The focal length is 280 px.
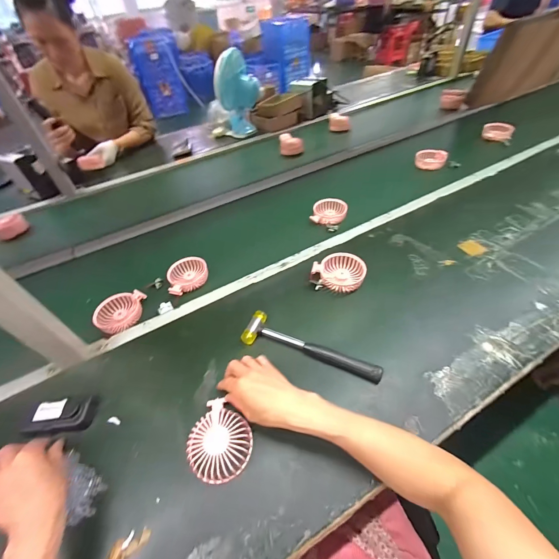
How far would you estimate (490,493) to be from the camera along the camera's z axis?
10.98 inches

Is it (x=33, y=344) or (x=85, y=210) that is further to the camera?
(x=85, y=210)

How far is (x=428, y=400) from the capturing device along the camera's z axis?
0.42m

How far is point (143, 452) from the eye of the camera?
16.07 inches

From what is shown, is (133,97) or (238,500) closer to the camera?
(238,500)

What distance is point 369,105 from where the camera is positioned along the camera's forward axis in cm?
136.0

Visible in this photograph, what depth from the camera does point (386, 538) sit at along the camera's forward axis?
428mm

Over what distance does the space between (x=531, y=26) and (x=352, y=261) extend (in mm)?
1173

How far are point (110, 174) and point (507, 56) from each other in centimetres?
160.0

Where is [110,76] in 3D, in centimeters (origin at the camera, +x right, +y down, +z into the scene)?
(-69.4, -83.3, 115.1)

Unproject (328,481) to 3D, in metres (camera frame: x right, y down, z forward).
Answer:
(0.065, 0.266, 0.368)

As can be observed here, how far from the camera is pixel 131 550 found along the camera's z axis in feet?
1.09

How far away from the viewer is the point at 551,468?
87.1 cm

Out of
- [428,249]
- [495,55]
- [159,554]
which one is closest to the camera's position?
[159,554]

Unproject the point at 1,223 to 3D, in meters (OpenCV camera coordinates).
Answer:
(-0.837, -0.168, 0.844)

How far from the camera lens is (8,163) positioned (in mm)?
913

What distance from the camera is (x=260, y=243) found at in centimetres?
94.2

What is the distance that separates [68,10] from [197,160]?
64.6 centimetres

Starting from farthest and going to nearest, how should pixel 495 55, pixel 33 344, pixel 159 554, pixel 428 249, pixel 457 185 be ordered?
pixel 495 55
pixel 457 185
pixel 428 249
pixel 33 344
pixel 159 554

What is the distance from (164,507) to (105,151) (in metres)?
1.27

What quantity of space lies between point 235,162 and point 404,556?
1.34 m

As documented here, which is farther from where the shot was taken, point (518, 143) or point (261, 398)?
point (518, 143)

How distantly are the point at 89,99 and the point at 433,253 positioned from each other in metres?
1.44
